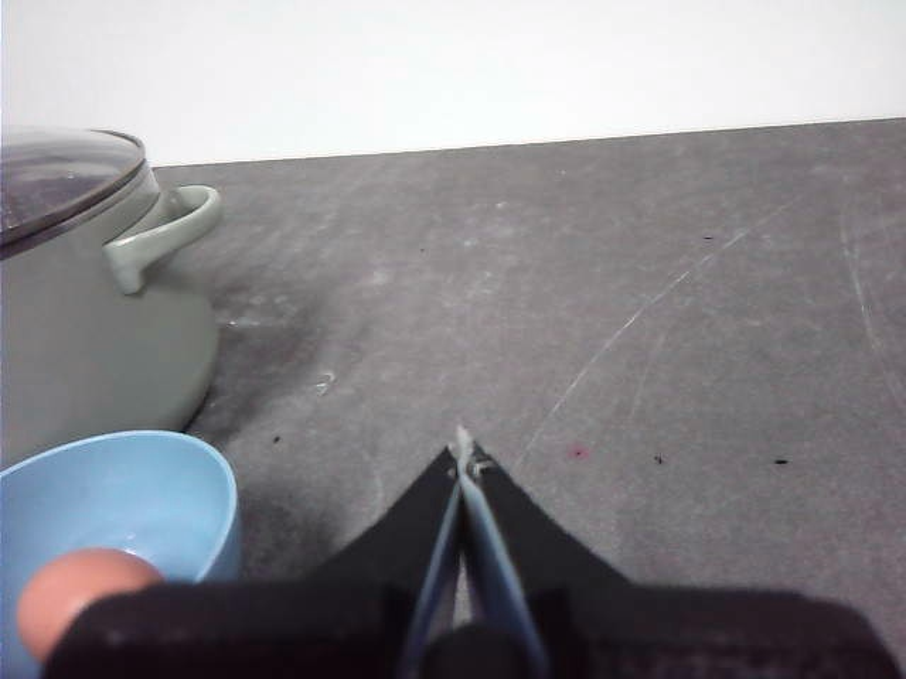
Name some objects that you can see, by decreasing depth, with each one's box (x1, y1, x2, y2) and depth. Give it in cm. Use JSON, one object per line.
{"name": "gray pot", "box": [0, 129, 222, 465], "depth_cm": 27.6}
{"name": "blue bowl", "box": [0, 431, 239, 679], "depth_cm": 27.3}
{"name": "brown egg", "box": [17, 547, 163, 662], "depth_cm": 22.5}

